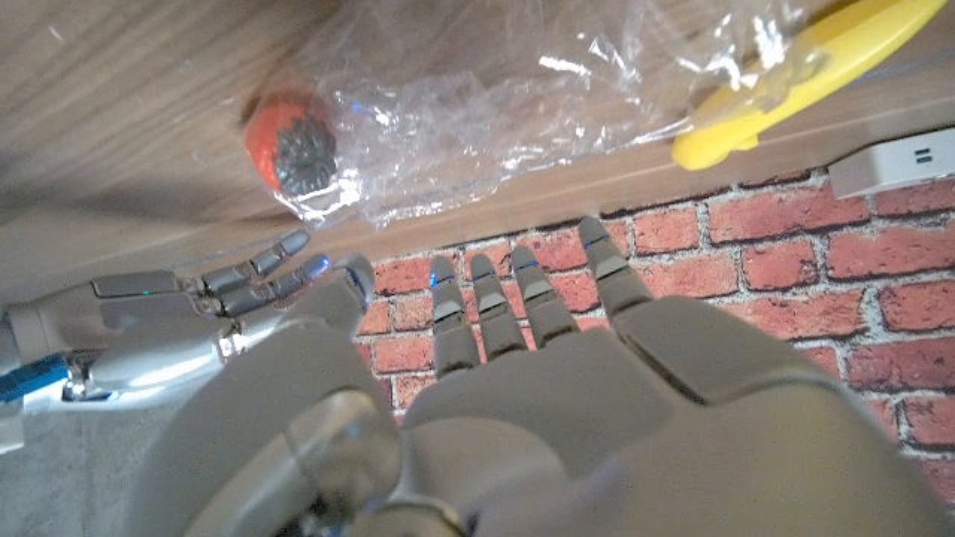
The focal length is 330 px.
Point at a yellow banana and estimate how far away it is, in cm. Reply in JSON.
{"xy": [808, 67], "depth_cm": 16.8}
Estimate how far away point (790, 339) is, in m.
0.47
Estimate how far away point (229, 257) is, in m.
0.46
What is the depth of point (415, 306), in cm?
63.9
